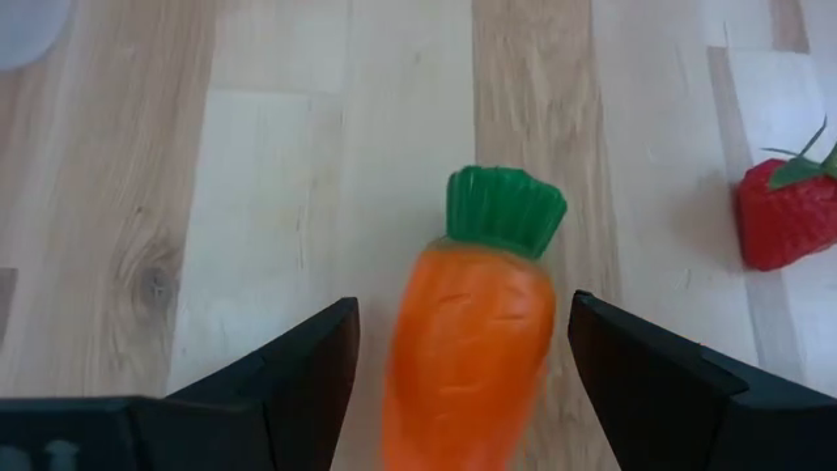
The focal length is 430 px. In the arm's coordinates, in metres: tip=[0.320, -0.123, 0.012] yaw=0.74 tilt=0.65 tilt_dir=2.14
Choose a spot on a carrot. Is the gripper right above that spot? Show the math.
Carrot: pixel (468, 347)
Going straight down, the gripper lands at: (461, 314)
Offset right in the image ≈ -0.003 m
Offset up in the image ≈ -0.009 m
Image right, in the arm's axes = (cos(yaw), sin(yaw)) = (cos(0.74), sin(0.74)) = (0.738, 0.674)
Image up, in the arm's axes = (-sin(yaw), cos(yaw)) = (-0.674, 0.738)
Move = offset right × image right + offset up × image up = -0.003 × (0.738, 0.674) + (-0.009) × (-0.674, 0.738) = (0.004, -0.009) m
New position = tip + move = (0.320, -0.123) + (0.004, -0.009) = (0.324, -0.132) m
Length of the move = √(0.004² + (-0.009)²) = 0.010 m
Lined up (within 0.02 m)? 0.010 < 0.02, so yes
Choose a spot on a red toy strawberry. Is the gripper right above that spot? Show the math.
Red toy strawberry: pixel (786, 195)
Going straight down, the gripper lands at: (461, 314)
Offset right in the image ≈ 0.095 m
Offset up in the image ≈ 0.034 m
Image right, in the arm's axes = (cos(yaw), sin(yaw)) = (cos(0.74), sin(0.74)) = (0.738, 0.674)
Image up, in the arm's axes = (-sin(yaw), cos(yaw)) = (-0.674, 0.738)
Move = offset right × image right + offset up × image up = 0.095 × (0.738, 0.674) + 0.034 × (-0.674, 0.738) = (0.047, 0.089) m
New position = tip + move = (0.320, -0.123) + (0.047, 0.089) = (0.367, -0.034) m
Length of the move = √(0.047² + 0.089²) = 0.101 m
Lined up (within 0.02 m)? 0.101 ≥ 0.02, so no
